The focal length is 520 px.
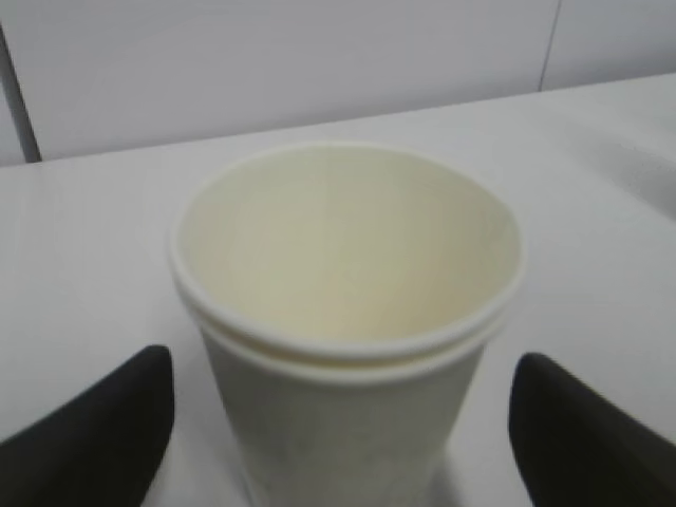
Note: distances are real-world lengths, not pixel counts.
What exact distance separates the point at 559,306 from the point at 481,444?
3.15 inches

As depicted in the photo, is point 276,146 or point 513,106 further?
point 513,106

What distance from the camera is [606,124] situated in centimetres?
38.4

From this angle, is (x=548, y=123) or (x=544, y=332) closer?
(x=544, y=332)

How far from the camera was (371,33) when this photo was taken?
355 mm

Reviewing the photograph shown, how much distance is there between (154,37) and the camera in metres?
0.295

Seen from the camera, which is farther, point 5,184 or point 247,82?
point 247,82

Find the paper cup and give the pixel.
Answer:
[349, 316]

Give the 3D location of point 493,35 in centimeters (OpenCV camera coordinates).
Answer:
(12.0, -15.5, 40.4)

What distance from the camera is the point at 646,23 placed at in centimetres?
47.2

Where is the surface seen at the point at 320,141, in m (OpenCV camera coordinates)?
(-0.011, -0.062, 0.338)

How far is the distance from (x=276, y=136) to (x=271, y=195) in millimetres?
210

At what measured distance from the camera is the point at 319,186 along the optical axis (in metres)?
0.141

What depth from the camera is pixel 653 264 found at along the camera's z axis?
0.241 meters

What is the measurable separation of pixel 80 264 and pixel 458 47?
30.6cm

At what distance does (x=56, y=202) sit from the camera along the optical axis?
263 mm

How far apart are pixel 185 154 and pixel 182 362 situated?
166 millimetres

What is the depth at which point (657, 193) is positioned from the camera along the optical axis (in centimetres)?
29.9
